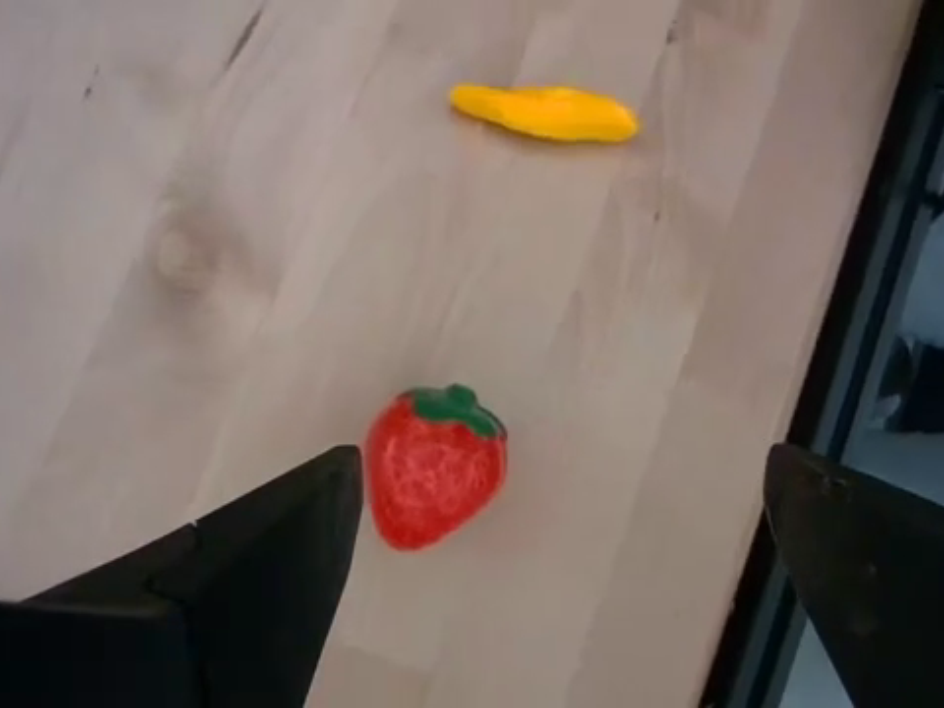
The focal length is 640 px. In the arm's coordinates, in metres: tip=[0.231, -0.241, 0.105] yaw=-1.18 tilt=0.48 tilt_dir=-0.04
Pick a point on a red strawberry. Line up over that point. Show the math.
Red strawberry: at (433, 467)
Spot straight below the gripper: (472, 452)
Gap right in the picture ≈ -0.010 m
Gap up in the picture ≈ -0.004 m
Picture right, in the arm's axes = (cos(yaw), sin(yaw)) = (cos(-1.18), sin(-1.18)) = (0.381, -0.925)
Picture up, in the arm's axes = (-sin(yaw), cos(yaw)) = (0.925, 0.381)
Move = gap right × picture right + gap up × picture up = -0.010 × (0.381, -0.925) + (-0.004) × (0.925, 0.381) = (-0.008, 0.008) m
Goal = tip + move = (0.231, -0.241) + (-0.008, 0.008) = (0.223, -0.233) m
Length of the move = √((-0.008)² + 0.008²) = 0.011 m
Lined up before the move (within 0.02 m)? 0.011 < 0.02, so yes
